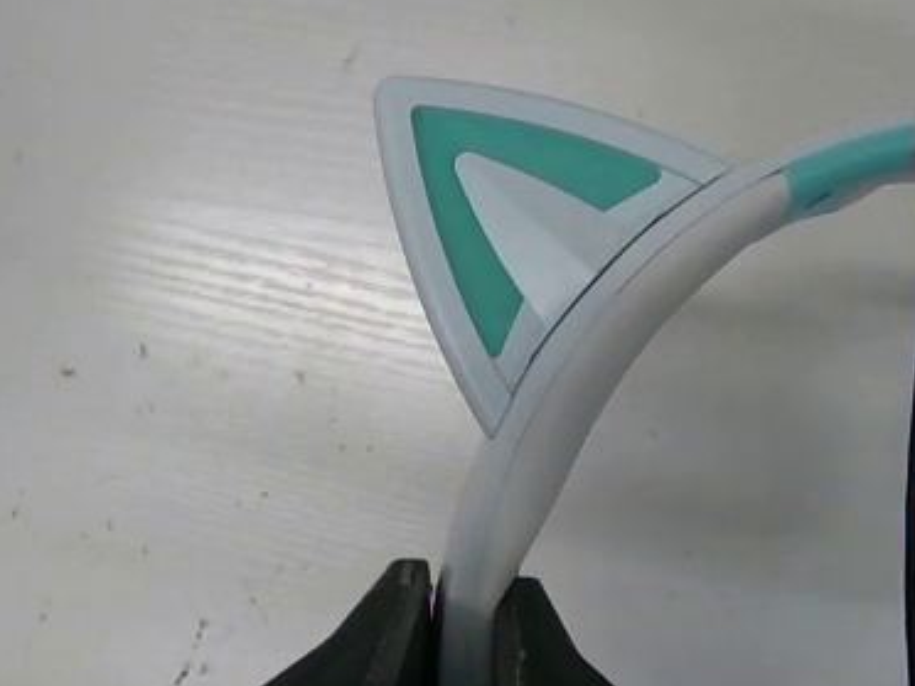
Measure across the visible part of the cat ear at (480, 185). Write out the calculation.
Physical size ≈ 4.0 cm
Endpoints: (377, 94), (588, 281)
Size in pixels = √((588 − 377)² + (281 − 94)²) = 282 px
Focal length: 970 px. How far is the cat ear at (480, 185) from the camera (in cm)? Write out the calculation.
Distance from the camera = focal length × physical size ÷ size in pixels = 970 × 4.0 ÷ 282 = 13.8 cm
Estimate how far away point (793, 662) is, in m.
0.304
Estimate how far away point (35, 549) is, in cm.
31.4
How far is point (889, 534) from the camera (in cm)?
29.9
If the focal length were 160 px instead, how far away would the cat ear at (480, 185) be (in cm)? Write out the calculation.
Distance from the camera = focal length × physical size ÷ size in pixels = 160 × 4.0 ÷ 282 = 2.3 cm
